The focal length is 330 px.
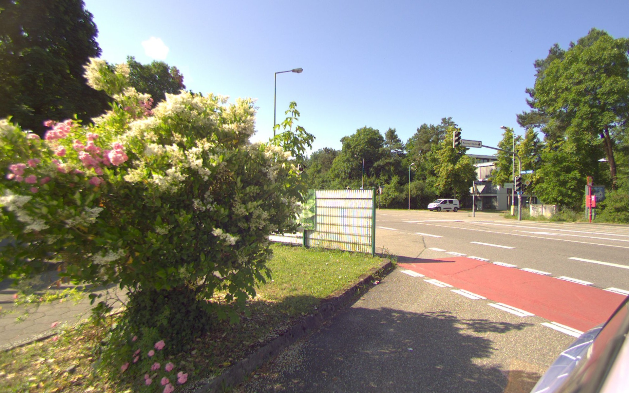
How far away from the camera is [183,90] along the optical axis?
2.48 meters

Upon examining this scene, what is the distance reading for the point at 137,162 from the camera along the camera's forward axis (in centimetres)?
226

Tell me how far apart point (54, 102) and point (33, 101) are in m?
0.59

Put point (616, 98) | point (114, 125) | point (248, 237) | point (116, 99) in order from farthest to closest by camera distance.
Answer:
point (616, 98), point (248, 237), point (116, 99), point (114, 125)

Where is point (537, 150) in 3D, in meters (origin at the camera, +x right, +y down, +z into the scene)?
(27.94, -5.07, 40.07)

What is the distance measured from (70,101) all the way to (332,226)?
11401 millimetres

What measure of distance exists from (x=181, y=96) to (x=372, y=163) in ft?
208

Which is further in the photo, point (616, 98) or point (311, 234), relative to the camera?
point (616, 98)

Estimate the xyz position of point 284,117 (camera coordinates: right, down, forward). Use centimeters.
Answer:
(-30, -86, 386)

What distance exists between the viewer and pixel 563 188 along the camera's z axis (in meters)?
27.8

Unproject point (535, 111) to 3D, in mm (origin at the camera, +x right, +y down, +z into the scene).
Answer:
(24277, -8414, 35040)

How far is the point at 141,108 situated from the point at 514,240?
35.8 ft

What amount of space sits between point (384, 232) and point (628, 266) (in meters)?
7.17

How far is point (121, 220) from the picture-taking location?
2202 millimetres

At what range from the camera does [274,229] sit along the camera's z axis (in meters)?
9.06

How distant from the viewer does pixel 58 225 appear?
6.86 feet

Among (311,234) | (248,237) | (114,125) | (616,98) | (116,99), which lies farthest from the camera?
(616,98)

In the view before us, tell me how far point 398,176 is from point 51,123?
6100 centimetres

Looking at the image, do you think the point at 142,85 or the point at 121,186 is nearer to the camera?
the point at 121,186

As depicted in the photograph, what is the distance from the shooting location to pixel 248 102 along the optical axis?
271 cm

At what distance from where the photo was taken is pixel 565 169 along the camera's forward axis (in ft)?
97.4

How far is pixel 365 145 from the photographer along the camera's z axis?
206 feet

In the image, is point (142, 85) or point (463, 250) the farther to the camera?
point (463, 250)
